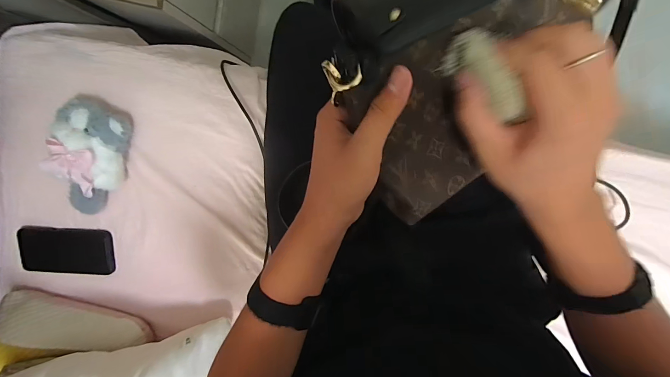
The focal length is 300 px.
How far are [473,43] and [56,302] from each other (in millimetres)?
733

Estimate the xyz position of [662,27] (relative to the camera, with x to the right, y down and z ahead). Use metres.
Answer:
(1.099, -0.538, 1.007)

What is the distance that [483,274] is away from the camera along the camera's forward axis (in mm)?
472

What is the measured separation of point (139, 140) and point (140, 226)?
0.463 feet

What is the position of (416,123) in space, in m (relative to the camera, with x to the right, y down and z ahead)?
(0.067, -0.053, 0.248)

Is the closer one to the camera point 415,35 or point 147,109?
point 415,35

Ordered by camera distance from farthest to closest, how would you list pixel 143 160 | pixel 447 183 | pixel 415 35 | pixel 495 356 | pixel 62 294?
pixel 62 294 > pixel 143 160 > pixel 495 356 > pixel 447 183 > pixel 415 35

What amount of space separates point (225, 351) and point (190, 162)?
11.98 inches

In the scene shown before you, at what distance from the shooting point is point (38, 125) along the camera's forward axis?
1.623ft

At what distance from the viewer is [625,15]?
0.951 feet

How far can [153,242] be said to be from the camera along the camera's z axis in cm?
50.5

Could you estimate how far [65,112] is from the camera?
43.4 centimetres

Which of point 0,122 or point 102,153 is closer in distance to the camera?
point 102,153

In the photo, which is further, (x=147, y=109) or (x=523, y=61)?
(x=147, y=109)

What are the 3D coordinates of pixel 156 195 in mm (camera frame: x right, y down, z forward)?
(-291, 12, 490)

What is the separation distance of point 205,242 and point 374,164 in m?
0.401

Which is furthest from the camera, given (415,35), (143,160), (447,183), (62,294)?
(62,294)

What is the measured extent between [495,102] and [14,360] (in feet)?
2.501

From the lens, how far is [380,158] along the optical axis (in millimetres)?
218

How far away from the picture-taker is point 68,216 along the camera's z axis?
53.4cm

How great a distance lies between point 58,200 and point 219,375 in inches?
17.96

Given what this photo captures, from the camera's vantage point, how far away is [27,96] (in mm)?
487

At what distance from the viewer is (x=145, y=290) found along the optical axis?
530mm
